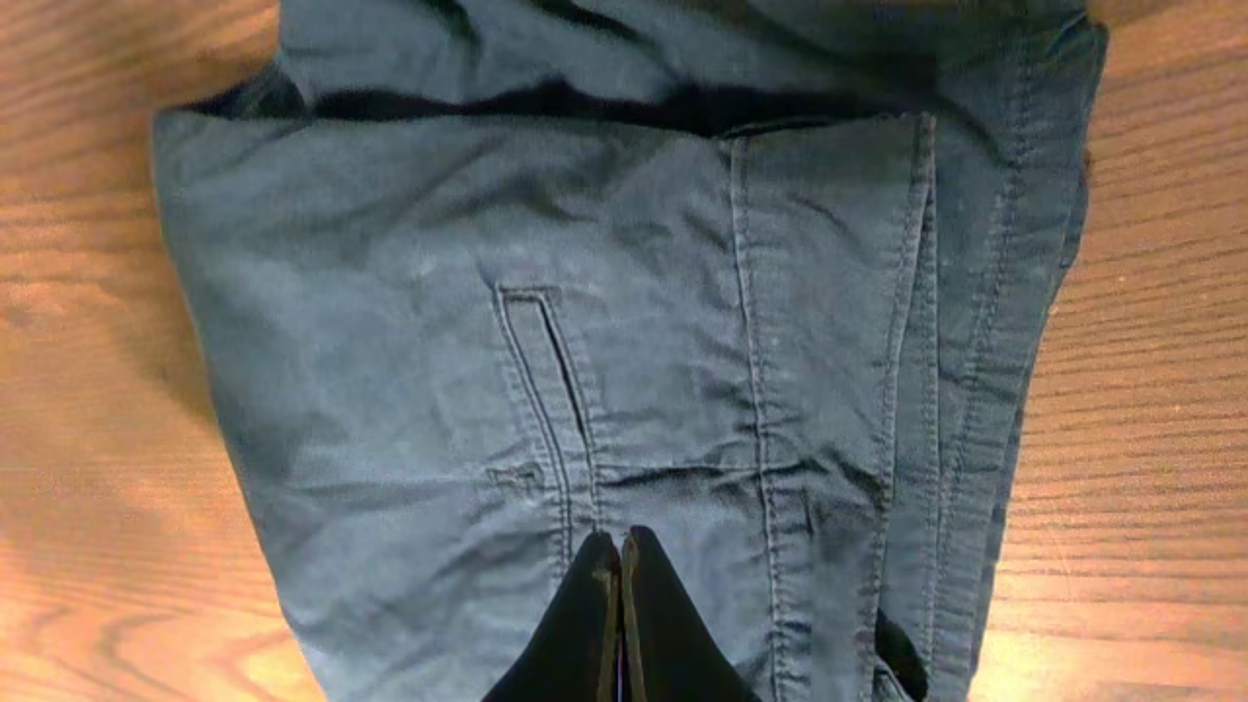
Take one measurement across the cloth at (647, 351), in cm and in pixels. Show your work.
Real size ≈ 25.3 cm
Endpoints: (203, 351), (1034, 351)
Size in pixels = 1034 - 203 = 831 px
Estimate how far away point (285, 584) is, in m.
0.238
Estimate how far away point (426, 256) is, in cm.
16.9
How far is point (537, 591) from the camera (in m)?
0.217
